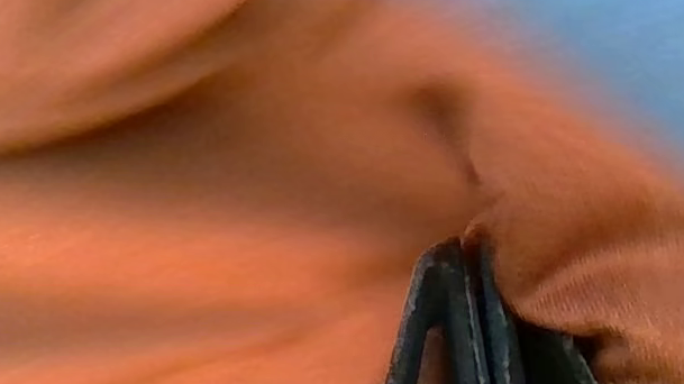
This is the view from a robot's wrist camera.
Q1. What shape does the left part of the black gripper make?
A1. It is an angular, upside-down V shape with an open gap in the middle.

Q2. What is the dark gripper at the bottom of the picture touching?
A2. It is touching the orange-brown fabric, which is bunched up around its tip.

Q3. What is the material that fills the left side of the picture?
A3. Fabric

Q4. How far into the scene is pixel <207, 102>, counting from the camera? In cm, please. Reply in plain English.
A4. Depth: 13.8 cm.

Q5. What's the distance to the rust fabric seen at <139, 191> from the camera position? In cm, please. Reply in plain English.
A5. The depth is 13.8 cm.

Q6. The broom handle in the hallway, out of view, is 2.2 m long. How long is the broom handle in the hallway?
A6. The broom handle in the hallway is 2.2 m long.

